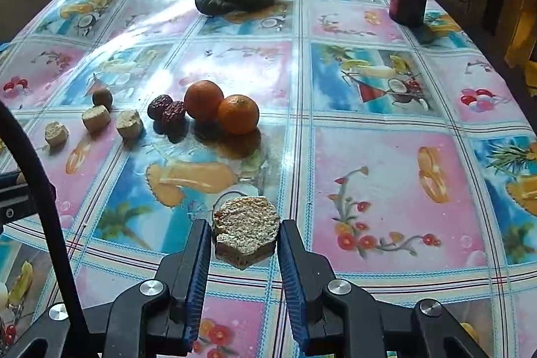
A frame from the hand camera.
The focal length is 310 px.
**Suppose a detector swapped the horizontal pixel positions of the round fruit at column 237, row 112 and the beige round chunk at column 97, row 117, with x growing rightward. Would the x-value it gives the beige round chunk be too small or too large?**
too large

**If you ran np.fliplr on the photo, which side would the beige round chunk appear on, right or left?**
right

